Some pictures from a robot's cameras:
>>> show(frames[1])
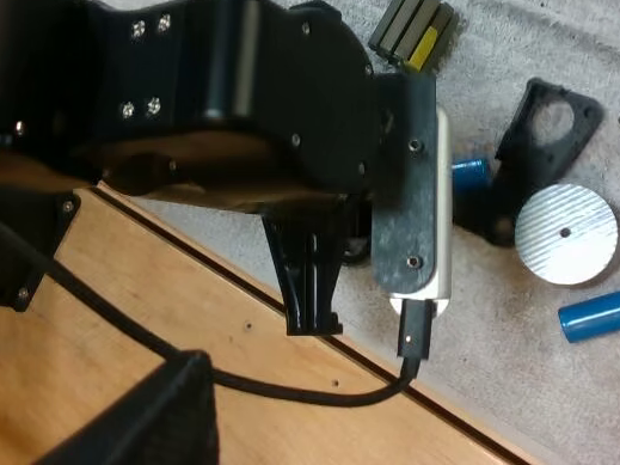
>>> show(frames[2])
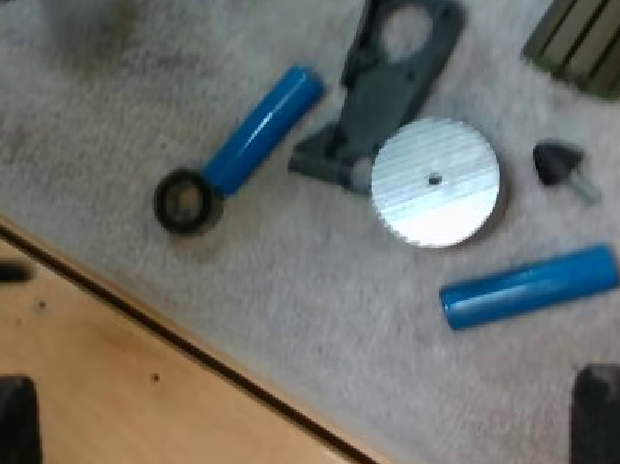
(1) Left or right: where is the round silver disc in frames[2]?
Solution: right
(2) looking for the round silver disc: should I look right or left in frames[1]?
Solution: right
